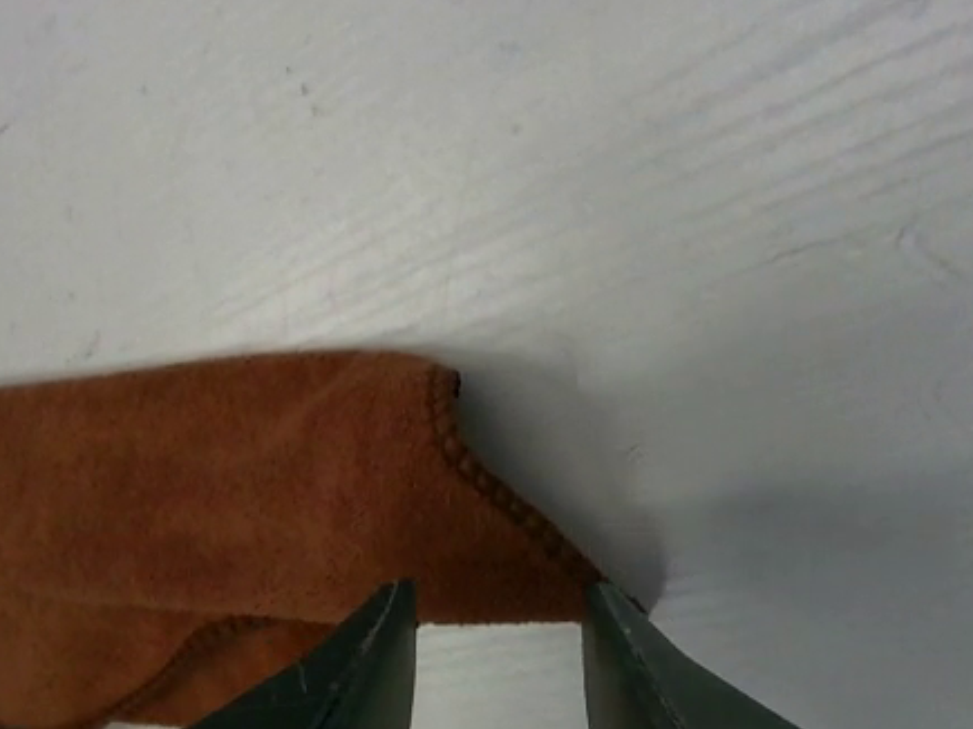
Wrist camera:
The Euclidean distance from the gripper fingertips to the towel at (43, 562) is fifteen centimetres.
